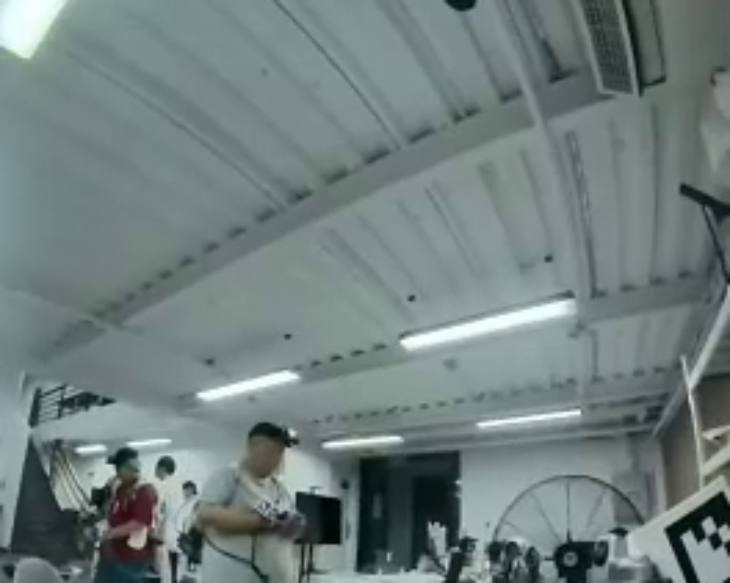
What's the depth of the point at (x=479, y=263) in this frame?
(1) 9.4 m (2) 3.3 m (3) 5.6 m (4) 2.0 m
(2) 3.3 m
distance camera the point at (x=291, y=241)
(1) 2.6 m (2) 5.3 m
(1) 2.6 m
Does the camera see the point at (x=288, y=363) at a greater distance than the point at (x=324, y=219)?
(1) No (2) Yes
(2) Yes
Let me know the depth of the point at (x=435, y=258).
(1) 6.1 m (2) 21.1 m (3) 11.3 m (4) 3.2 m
(4) 3.2 m
